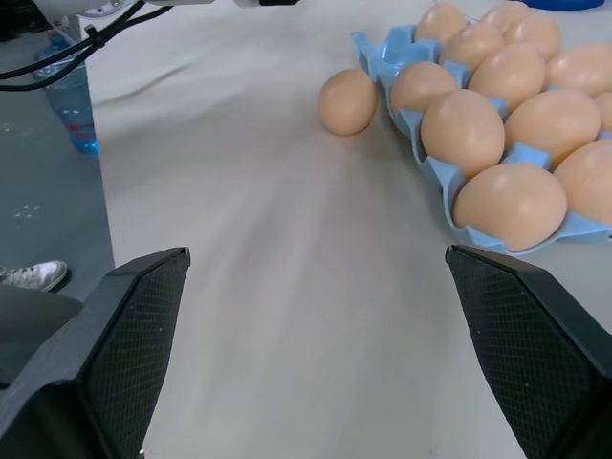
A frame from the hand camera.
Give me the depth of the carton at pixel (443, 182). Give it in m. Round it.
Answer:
0.19 m
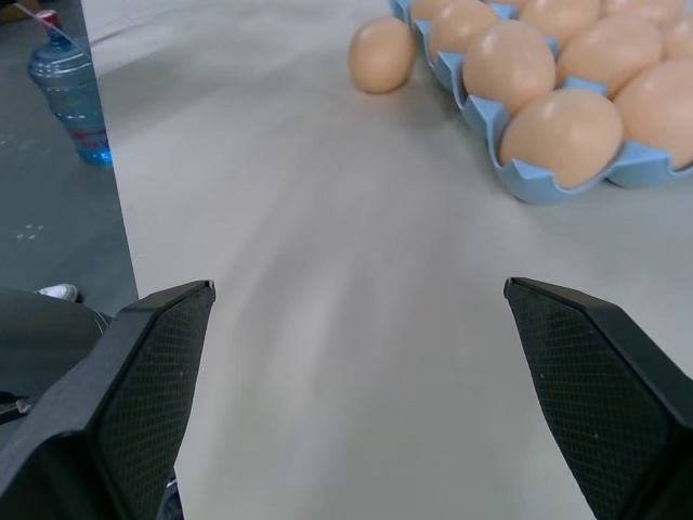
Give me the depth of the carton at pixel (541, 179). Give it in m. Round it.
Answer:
0.18 m
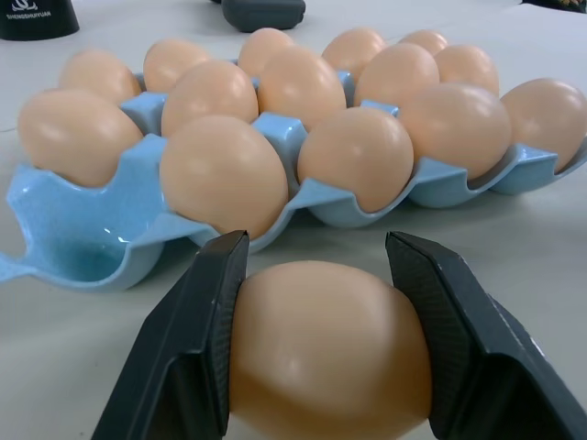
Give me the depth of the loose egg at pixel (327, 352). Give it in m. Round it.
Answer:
0.07 m
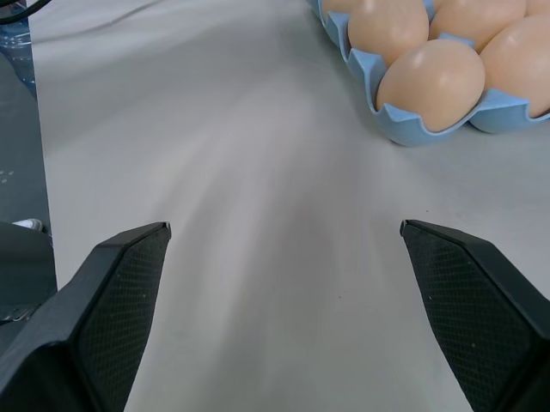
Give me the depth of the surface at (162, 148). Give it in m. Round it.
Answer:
0.19 m
